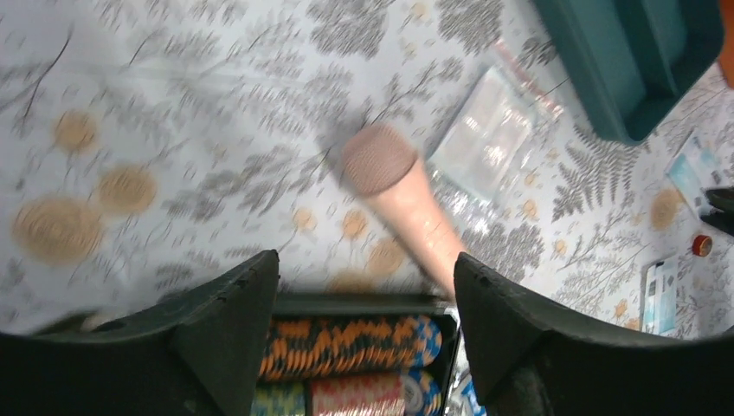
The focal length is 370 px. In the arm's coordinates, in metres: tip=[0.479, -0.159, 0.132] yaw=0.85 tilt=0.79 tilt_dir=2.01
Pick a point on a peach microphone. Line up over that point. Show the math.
Peach microphone: at (383, 164)
Spot straight below the gripper: (301, 214)
Error right in the image ~ 0.040 m
Error up in the image ~ 0.034 m
Image right, in the arm's axes = (cos(yaw), sin(yaw)) = (cos(0.85), sin(0.85)) = (0.660, 0.751)
Image up, in the arm's axes = (-sin(yaw), cos(yaw)) = (-0.751, 0.660)
Move = error right * image right + error up * image up = 0.040 * (0.660, 0.751) + 0.034 * (-0.751, 0.660) = (0.001, 0.052) m
Target = tip + move = (0.479, -0.159) + (0.001, 0.052) = (0.480, -0.107) m
Length of the move = sqrt(0.001**2 + 0.052**2) = 0.052 m
Lined up to begin with (within 0.02 m)? 0.052 >= 0.02, so no
